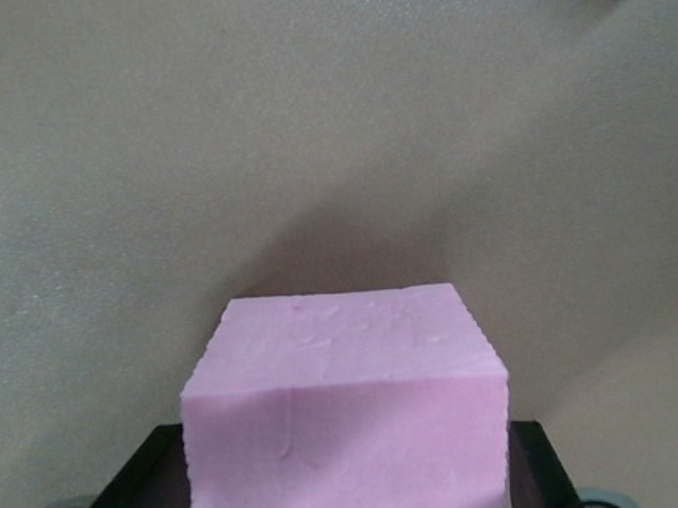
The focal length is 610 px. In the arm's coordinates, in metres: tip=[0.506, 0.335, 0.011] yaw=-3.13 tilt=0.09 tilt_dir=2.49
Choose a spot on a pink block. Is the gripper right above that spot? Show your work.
Pink block: pixel (346, 452)
Spot straight below the gripper: (349, 437)
Error right in the image ≈ -0.001 m
Error up in the image ≈ 0.023 m, after correcting for the viewing angle (in raw pixels, the point is below the landing spot)
Image right, in the arm's axes = (cos(yaw), sin(yaw)) = (cos(-3.13), sin(-3.13)) = (-1.000, -0.012)
Image up, in the arm's axes = (-sin(yaw), cos(yaw)) = (0.012, -1.000)
Move = error right × image right + error up × image up = -0.001 × (-1.000, -0.012) + 0.023 × (0.012, -1.000) = (0.001, -0.023) m
New position = tip + move = (0.506, 0.335) + (0.001, -0.023) = (0.507, 0.312) m
Length of the move = √(0.001² + (-0.023)²) = 0.023 m
Lined up (within 0.02 m)? 0.023 ≥ 0.02, so no
